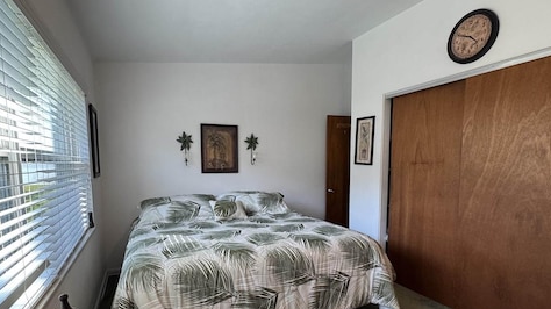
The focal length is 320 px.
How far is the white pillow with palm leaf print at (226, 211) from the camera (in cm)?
336.3
